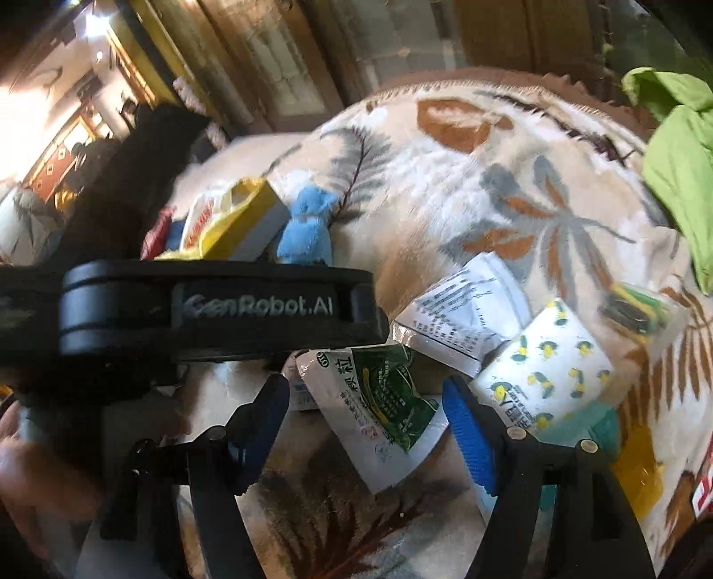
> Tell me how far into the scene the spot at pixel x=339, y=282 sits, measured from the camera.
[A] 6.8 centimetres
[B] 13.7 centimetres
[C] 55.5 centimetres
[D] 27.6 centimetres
[A]
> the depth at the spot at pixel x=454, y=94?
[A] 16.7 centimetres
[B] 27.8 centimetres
[B]
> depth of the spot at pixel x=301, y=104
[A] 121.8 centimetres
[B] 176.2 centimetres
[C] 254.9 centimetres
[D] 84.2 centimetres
[A]
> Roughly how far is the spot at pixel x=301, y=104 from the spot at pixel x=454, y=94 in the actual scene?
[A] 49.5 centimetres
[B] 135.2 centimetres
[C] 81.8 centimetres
[B]
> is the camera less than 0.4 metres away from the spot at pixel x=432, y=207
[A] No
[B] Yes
[B]
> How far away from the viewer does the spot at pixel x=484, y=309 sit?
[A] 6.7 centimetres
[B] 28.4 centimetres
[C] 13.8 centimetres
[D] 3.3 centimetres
[C]
